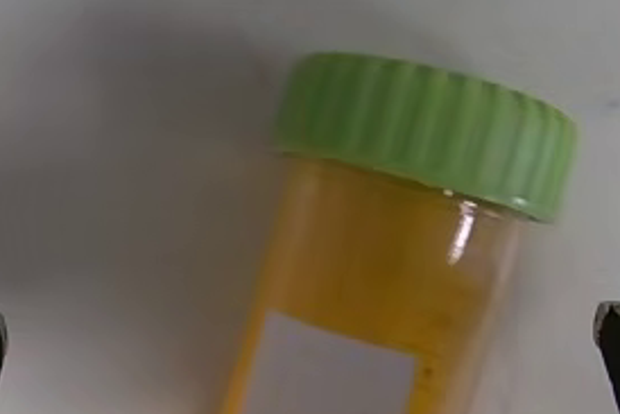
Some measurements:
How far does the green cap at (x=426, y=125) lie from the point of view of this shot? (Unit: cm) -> 9.9 cm
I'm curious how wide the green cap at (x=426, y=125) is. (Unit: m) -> 0.013 m
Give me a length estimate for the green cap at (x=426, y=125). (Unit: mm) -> 34 mm
